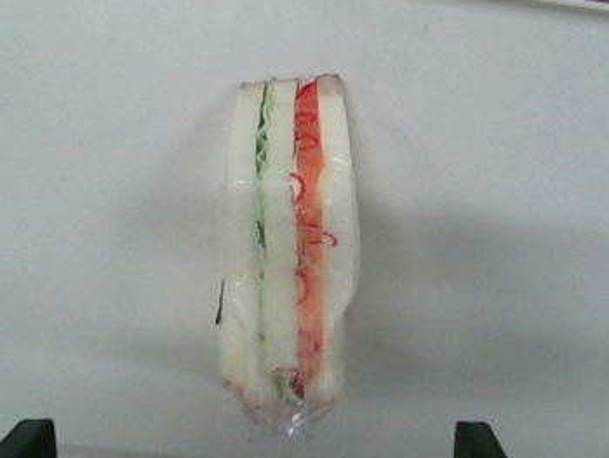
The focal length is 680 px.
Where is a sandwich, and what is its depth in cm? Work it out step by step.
Position in the image: (286, 260)
Opposite edges: (223, 250), (358, 257)
Size in the image = sqrt((358 - 223)^2 + (257 - 250)^2) = 135 px
Actual size ≈ 4.9 cm
Distance = focal length * actual size / size in the image = 680 * 4.9 / 135 = 24.7 cm
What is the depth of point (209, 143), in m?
0.313
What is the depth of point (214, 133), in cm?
31.2
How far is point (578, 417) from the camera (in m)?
0.345
